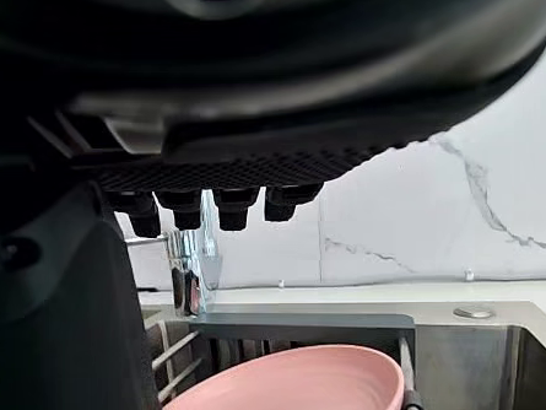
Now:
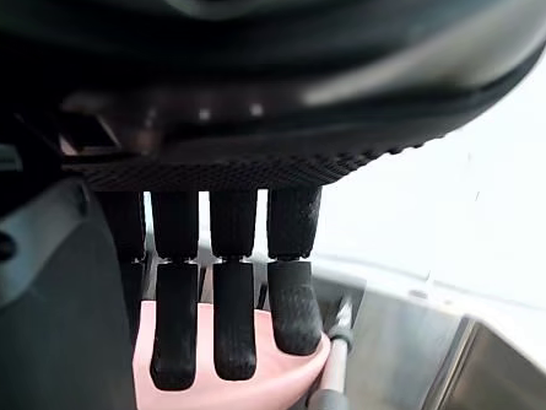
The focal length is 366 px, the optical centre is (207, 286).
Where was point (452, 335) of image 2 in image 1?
[504, 345]
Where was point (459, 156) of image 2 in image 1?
[458, 163]
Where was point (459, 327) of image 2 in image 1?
[507, 336]
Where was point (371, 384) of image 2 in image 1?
[447, 401]
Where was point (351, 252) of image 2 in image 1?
[388, 269]
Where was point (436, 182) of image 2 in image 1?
[445, 190]
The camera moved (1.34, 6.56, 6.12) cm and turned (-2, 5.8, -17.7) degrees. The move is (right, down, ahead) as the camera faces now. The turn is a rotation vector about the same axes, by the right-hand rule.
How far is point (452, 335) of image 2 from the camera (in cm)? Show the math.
Match in image 1: (504, 345)
Lens distortion: small
With the camera's turn undone = (504, 345) rotated by (2, -5.8, 17.7) degrees = (419, 404)
Disparity in y = 404 - 335 = 69 px
Pixels from centre = 404 - 286 = 118 px
Depth = (focal length × move down - pixels from centre × move ahead) / disparity = (366 × 6.56 - 118 × 6.12) / 69 = (2400.96 - 722.16) / 69 = 1678.8 / 69 = 24.3 cm
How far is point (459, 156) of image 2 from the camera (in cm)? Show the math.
Match in image 1: (458, 163)
Lens distortion: small
With the camera's turn undone = (458, 163) rotated by (2, -5.8, 17.7) degrees = (434, 230)
Disparity in y = 230 - 156 = 74 px
Pixels from centre = 230 - 286 = -56 px
Depth = (focal length × move down - pixels from centre × move ahead) / disparity = (366 × 6.56 - (-56) × 6.12) / 74 = (2400.96 - (-342.72)) / 74 = 2743.68 / 74 = 37.1 cm
